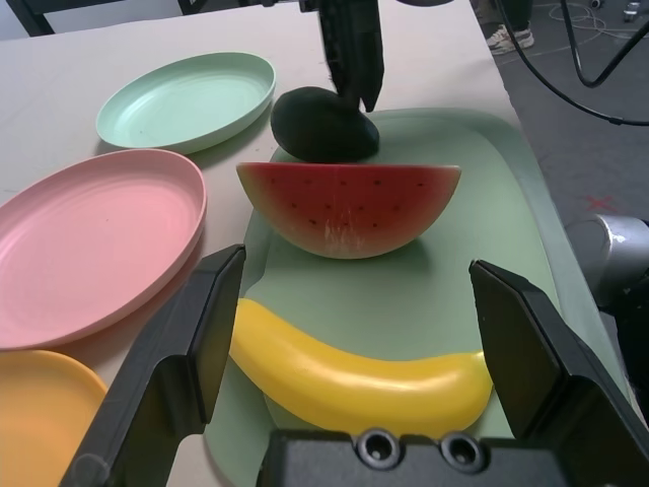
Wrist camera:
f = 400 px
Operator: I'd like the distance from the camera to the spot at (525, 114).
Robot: About 1714mm
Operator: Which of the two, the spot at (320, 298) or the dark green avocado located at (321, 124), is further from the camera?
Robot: The dark green avocado located at (321, 124)
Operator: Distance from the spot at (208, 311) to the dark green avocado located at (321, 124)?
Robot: About 248mm
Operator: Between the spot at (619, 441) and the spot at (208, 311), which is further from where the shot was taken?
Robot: The spot at (208, 311)
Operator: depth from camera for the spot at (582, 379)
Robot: About 76mm
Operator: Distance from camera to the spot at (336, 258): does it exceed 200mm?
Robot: Yes
